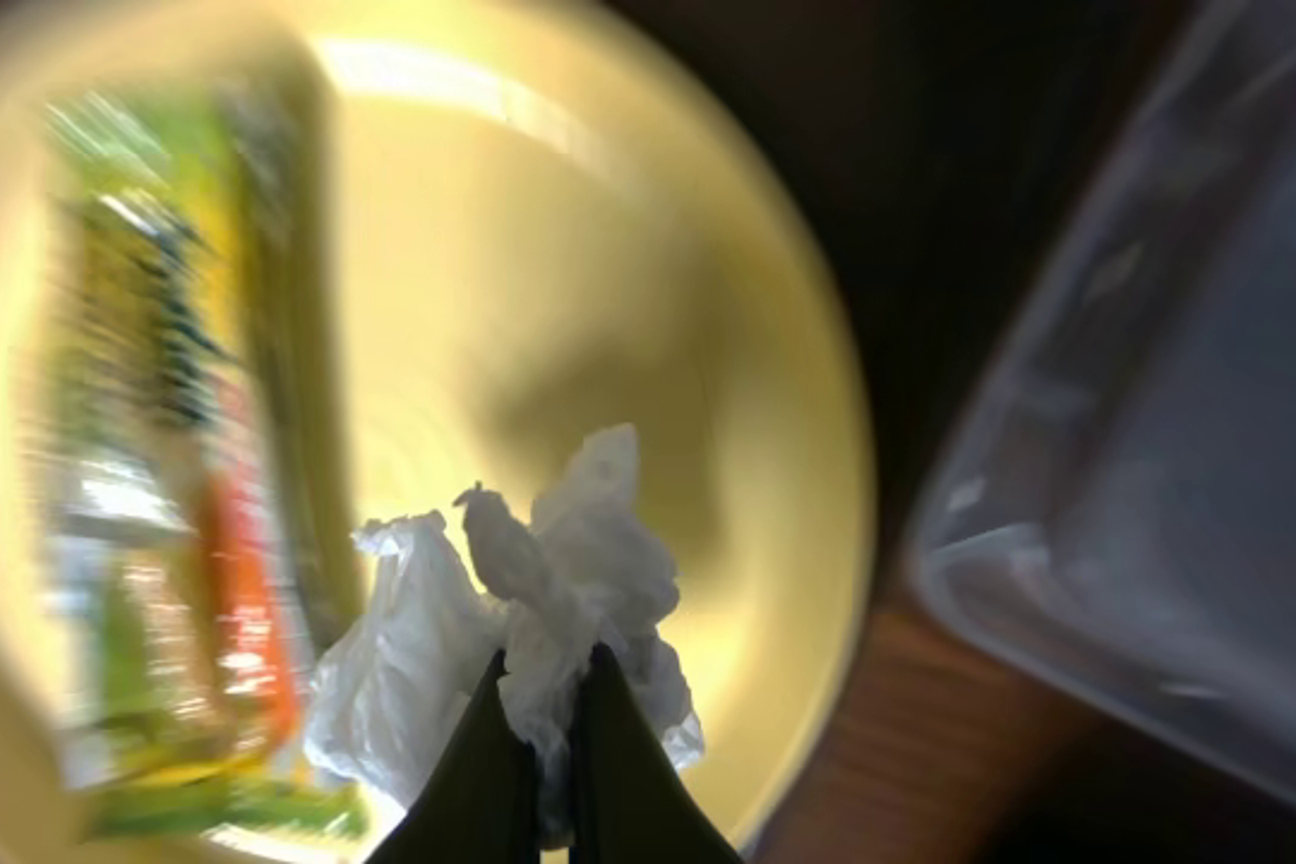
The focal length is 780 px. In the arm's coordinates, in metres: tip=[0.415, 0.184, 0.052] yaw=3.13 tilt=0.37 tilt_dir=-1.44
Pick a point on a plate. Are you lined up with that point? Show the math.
Plate: pixel (579, 284)
Spot straight below the gripper: (553, 592)
Offset right in the picture ≈ 0.004 m
Offset up in the picture ≈ 0.057 m
Picture right, in the arm's axes = (cos(yaw), sin(yaw)) = (cos(3.13), sin(3.13)) = (-1.000, 0.012)
Picture up, in the arm's axes = (-sin(yaw), cos(yaw)) = (-0.012, -1.000)
Move = offset right · picture right + offset up · picture up = 0.004 · (-1.000, 0.012) + 0.057 · (-0.012, -1.000) = (-0.005, -0.057) m
New position = tip + move = (0.415, 0.184) + (-0.005, -0.057) = (0.410, 0.127) m
Distance to move = √((-0.005)² + (-0.057)²) = 0.057 m
Lined up (within 0.02 m)? 0.057 ≥ 0.02, so no
